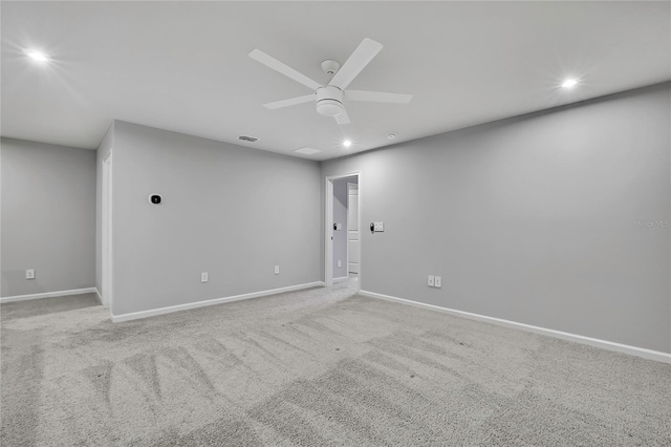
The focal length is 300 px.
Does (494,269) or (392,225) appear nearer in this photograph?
(494,269)

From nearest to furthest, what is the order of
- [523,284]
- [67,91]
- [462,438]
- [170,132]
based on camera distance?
[462,438], [67,91], [523,284], [170,132]

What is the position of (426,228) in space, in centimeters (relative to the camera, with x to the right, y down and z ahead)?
(125, 7, 410)

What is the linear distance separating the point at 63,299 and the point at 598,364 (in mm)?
6541

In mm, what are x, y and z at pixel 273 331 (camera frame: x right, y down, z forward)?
(-666, 1148, 3174)

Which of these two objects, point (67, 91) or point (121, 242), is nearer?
point (67, 91)

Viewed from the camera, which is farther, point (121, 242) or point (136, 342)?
point (121, 242)

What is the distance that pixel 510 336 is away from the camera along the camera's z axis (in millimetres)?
3039

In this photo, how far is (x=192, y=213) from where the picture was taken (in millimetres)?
4066

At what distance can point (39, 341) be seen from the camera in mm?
2863

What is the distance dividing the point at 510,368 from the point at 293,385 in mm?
1708

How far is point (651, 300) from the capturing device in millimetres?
2537

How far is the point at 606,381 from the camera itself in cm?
217

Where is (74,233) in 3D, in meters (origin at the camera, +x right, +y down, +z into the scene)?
(-4.22, 0.16, 4.81)

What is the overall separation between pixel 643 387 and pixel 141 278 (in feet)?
15.8

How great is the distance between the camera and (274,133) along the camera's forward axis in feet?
12.9

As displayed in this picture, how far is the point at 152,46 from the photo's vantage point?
2.00 m

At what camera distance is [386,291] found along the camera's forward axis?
179 inches

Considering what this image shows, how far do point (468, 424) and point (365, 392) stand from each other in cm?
64

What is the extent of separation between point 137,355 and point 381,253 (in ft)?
10.7

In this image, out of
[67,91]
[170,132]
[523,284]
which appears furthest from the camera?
[170,132]

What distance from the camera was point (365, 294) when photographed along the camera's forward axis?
483cm

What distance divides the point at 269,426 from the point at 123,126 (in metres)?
3.59
